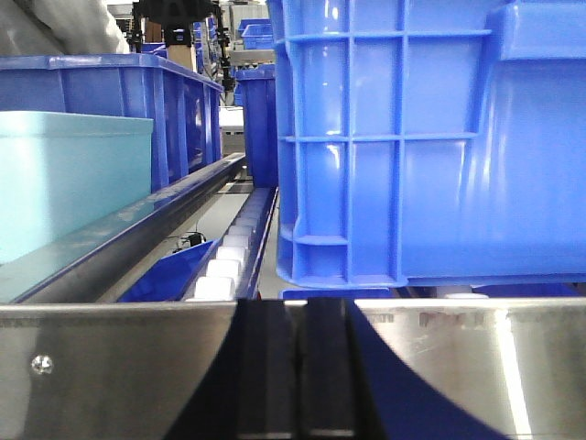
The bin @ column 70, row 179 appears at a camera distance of 13 in.
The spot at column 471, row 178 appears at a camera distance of 10 in.
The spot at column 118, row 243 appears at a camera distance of 14 in.
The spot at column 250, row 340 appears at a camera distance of 4 in.
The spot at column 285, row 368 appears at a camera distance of 3 in.
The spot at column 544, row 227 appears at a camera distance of 10 in.
